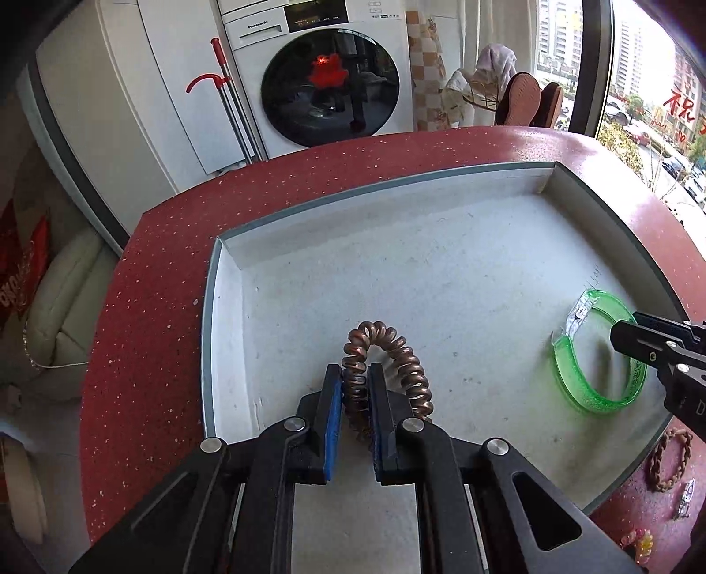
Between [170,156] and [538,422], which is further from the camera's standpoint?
[170,156]

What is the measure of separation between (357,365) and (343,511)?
0.234 ft

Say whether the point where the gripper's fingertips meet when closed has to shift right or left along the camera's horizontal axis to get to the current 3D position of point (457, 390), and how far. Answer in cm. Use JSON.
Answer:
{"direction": "right", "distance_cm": 4.9}

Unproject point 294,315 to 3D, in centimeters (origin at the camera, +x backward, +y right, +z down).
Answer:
(-15.7, -3.6, 0.8)

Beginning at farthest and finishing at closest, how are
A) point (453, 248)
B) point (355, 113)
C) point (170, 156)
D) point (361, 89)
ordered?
1. point (355, 113)
2. point (361, 89)
3. point (170, 156)
4. point (453, 248)

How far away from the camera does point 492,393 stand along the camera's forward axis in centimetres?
11.7

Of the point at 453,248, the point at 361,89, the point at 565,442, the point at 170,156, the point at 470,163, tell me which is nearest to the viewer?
the point at 565,442

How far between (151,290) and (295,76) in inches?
34.99

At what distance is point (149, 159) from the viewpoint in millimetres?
522

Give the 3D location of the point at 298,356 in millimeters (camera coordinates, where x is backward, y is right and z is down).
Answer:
(-143, -31, 30)

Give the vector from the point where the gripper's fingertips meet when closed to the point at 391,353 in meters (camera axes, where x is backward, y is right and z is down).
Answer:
(0.007, 0.017, -0.011)

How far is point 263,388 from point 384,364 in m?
0.066

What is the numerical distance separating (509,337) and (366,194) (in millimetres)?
124

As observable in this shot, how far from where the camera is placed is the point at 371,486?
0.336 feet

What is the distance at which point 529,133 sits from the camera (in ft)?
0.903

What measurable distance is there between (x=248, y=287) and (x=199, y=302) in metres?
0.046

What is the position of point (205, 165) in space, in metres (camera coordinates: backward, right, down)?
(-0.865, -0.597, -0.543)

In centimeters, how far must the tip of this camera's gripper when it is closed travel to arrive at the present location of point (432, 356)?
4.0

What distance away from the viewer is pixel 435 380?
0.411 ft

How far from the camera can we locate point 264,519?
0.040 m

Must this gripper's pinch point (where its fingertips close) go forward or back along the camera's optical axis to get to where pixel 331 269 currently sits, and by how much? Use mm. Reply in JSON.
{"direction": "forward", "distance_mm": 41}

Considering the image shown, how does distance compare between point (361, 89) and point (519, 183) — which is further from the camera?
point (361, 89)

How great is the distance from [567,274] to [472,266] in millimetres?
74

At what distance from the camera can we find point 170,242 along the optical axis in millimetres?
235

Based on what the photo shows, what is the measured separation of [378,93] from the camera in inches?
30.97

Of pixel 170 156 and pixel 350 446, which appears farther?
pixel 170 156

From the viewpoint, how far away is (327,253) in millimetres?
179
